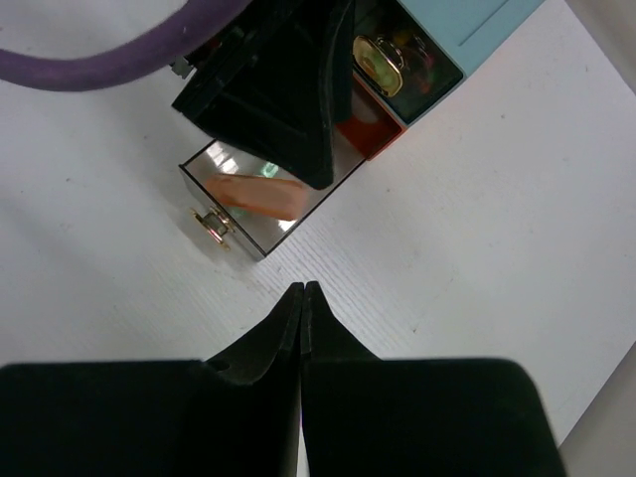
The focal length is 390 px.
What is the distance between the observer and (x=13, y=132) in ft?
0.92

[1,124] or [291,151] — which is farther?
[1,124]

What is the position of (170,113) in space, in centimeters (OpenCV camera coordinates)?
(-11.9, -10.2, 31.1)

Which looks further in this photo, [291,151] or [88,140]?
[88,140]

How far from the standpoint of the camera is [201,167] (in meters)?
0.30

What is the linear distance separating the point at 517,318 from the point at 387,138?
0.21 metres

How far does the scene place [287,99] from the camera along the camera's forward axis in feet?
0.54

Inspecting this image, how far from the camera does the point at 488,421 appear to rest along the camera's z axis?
1.20 inches

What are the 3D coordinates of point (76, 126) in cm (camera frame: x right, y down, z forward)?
(-18.3, -8.6, 29.2)

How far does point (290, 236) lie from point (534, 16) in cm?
36.6

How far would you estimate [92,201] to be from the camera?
28.8cm

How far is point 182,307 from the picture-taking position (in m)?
0.29

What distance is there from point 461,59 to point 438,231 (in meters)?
0.18

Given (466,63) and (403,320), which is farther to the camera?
(403,320)

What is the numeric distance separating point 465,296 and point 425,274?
44mm

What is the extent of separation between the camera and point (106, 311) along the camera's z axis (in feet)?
0.92

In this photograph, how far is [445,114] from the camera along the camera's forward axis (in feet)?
1.24

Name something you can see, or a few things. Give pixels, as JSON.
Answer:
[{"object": "drawer", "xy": [263, 214]}]
